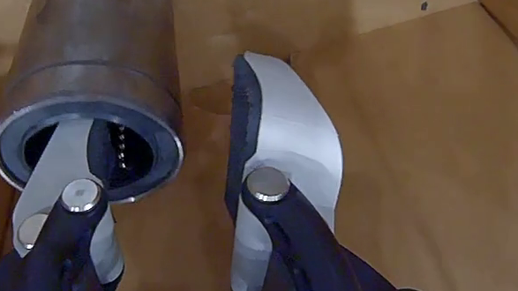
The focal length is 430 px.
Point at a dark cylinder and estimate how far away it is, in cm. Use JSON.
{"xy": [97, 51], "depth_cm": 11.7}
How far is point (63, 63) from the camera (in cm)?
11.3
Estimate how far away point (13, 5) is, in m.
0.156
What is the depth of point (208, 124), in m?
0.189
